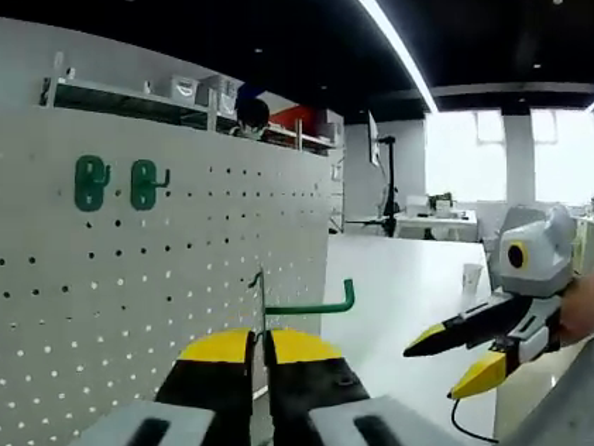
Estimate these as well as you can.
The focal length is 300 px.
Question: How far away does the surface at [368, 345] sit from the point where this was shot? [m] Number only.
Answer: 0.58

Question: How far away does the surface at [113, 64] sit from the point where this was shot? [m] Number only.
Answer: 2.13

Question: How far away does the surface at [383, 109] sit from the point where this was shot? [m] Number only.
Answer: 5.44

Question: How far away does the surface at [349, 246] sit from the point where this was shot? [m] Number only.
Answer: 1.72

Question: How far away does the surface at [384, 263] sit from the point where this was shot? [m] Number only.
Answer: 1.30

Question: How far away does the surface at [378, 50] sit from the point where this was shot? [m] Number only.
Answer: 3.33

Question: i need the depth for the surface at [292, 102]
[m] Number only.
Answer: 4.59

